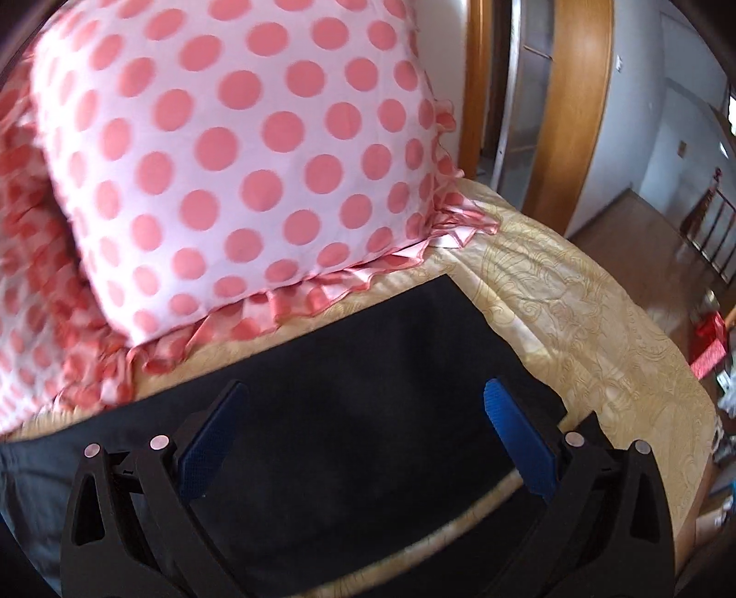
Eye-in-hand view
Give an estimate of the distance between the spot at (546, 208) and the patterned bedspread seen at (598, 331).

1.379 m

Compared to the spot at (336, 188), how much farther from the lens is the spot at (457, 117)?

0.229 m

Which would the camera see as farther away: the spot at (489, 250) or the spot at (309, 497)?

the spot at (489, 250)

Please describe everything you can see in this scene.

Your two gripper fingers, with blue pads on their inner sides, are above black fabric laid on a pale yellow patterned cover. Behind it is a large pillow with pink polka dots and a ruffled edge. In the background are a wooden door frame, a wooden floor and a railing with a reddish-brown post.

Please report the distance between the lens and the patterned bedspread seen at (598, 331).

0.199 m

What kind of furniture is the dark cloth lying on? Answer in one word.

Bed

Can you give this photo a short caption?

A robot gripper hovers over dark fabric spread on a bed beside a polka-dot pillow.

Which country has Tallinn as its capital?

Estonia

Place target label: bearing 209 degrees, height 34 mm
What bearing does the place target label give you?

The label gives a bearing of 209 degrees.

